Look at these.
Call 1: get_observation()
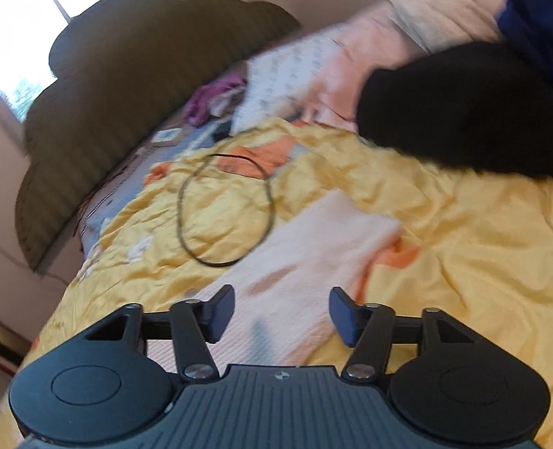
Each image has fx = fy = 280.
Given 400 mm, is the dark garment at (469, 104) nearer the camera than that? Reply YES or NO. YES.
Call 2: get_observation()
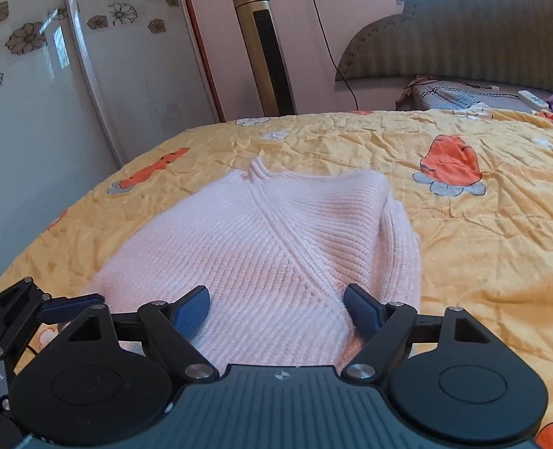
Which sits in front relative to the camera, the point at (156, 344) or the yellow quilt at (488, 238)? The point at (156, 344).
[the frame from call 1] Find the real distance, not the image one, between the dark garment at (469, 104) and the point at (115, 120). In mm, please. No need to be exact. 1314 mm.
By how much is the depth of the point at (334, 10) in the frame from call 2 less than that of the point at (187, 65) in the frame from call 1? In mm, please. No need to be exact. 164 mm.
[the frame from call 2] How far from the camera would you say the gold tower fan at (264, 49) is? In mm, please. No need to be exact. 857 mm.
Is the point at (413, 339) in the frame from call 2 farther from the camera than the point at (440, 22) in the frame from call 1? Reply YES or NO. NO.
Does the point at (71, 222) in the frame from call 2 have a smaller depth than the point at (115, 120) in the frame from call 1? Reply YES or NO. YES.
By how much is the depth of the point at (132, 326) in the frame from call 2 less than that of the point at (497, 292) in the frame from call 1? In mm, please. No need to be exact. 37 mm.
